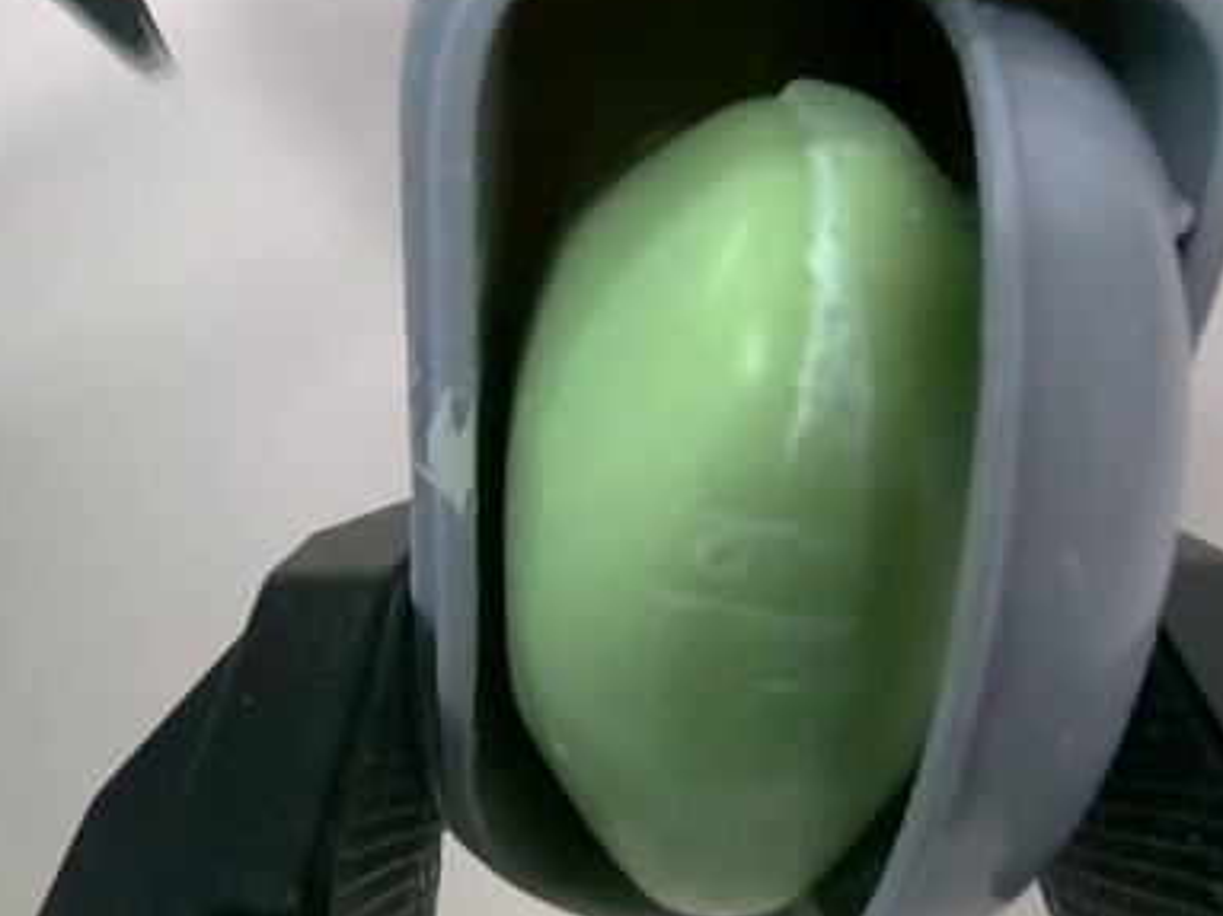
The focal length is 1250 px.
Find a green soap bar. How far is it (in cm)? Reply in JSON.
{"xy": [739, 537], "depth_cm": 5.6}
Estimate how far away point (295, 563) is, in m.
0.071
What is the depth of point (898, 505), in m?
0.057
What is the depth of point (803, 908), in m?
0.069
